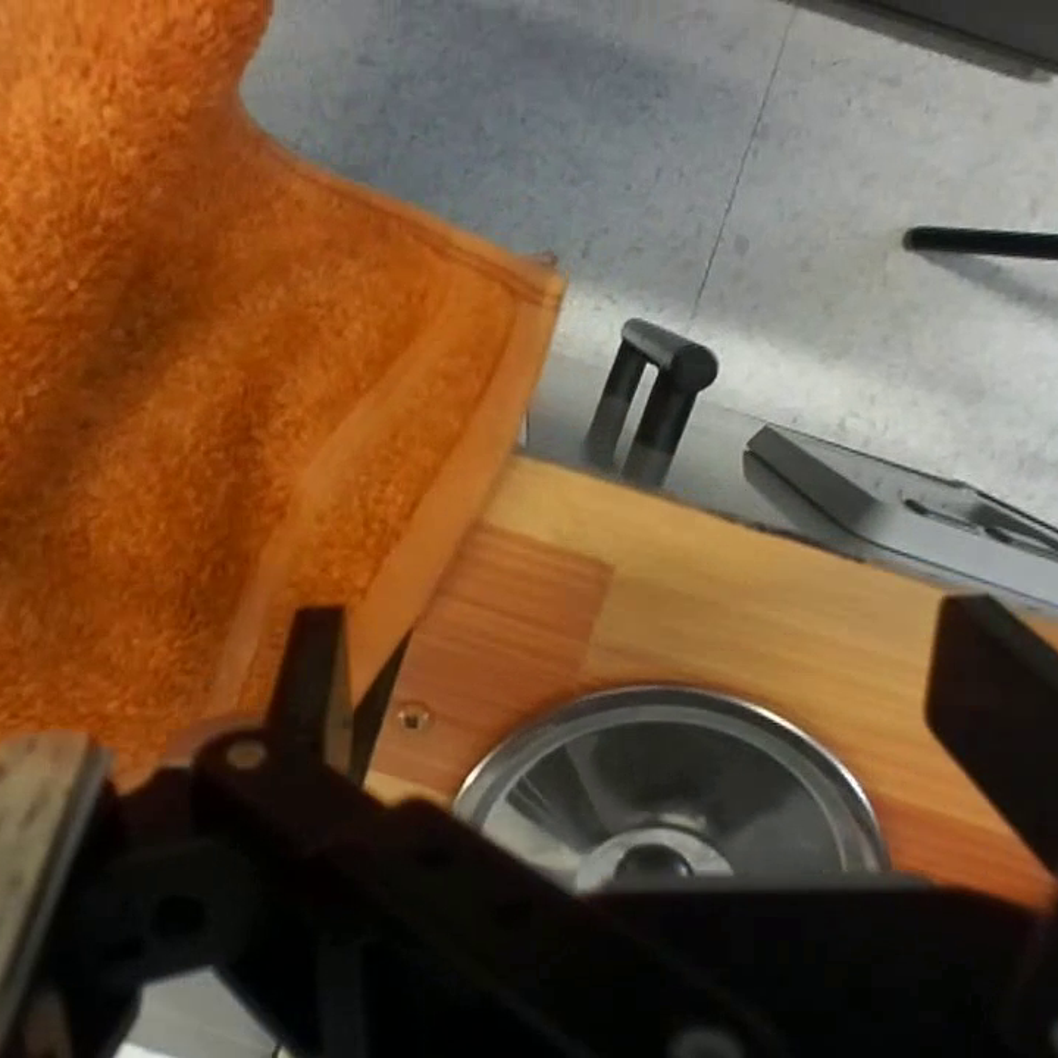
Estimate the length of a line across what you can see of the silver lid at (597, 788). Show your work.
Real size ≈ 8.5 cm
Opposite edges: (454, 796), (850, 774)
Size in pixels = √((850 − 454)² + (796 − 774)²) = 397 px
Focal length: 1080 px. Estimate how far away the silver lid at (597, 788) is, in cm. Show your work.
Depth = focal length × real size ÷ size in pixels = 1080 × 8.5 ÷ 397 = 23.1 cm
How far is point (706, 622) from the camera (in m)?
0.226
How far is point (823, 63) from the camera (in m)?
0.722
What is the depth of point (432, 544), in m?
0.221
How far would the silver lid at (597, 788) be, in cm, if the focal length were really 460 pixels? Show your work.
Depth = focal length × real size ÷ size in pixels = 460 × 8.5 ÷ 397 = 9.8 cm
